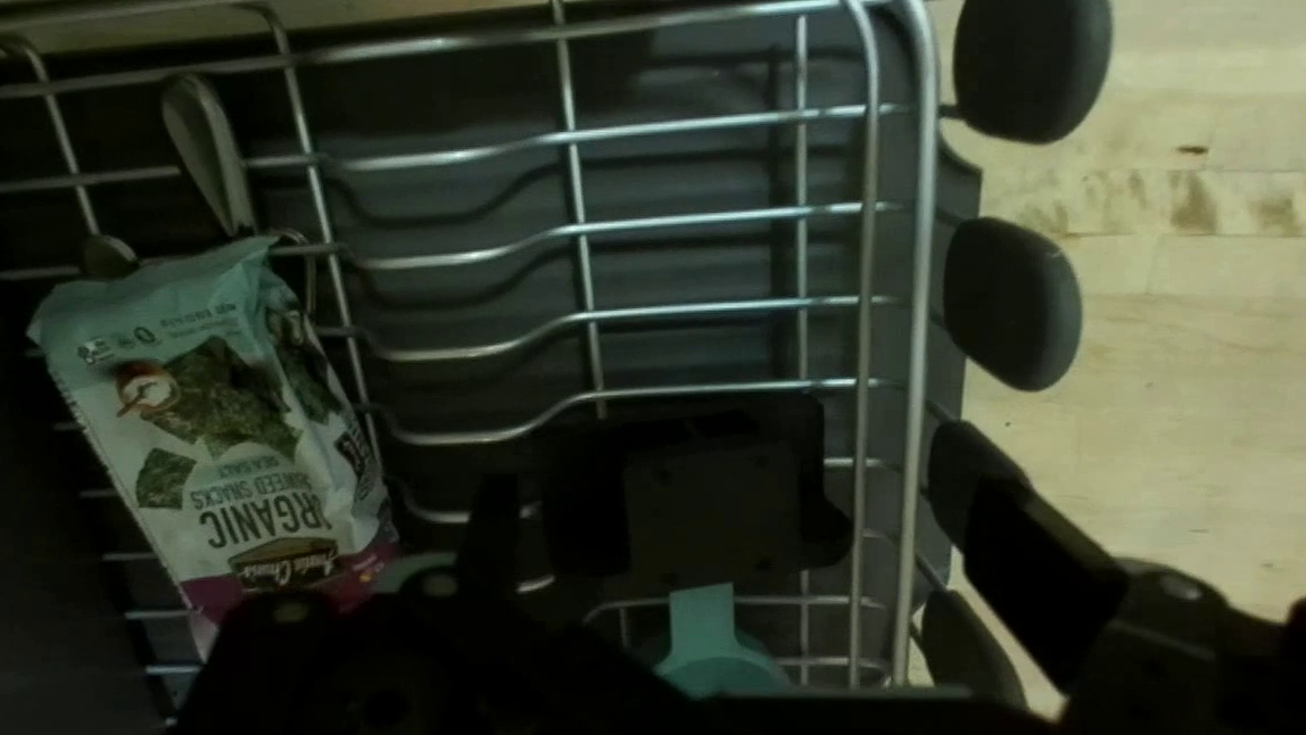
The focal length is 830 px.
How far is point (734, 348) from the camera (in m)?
0.31
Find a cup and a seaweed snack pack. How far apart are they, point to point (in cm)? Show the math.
Cup: pixel (720, 667), depth: about 27.4 cm
Seaweed snack pack: pixel (225, 443), depth: about 27.9 cm
Gap in the image plane: about 18.0 cm
Depth gap = 27.9 - 27.4 = 0.5 cm
Distance = sqrt(gap in the image plane^2 + depth gap^2) = sqrt(18.0^2 + 0.5^2) = 18.0 cm
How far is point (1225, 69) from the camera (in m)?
0.29
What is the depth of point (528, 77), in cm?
27.8
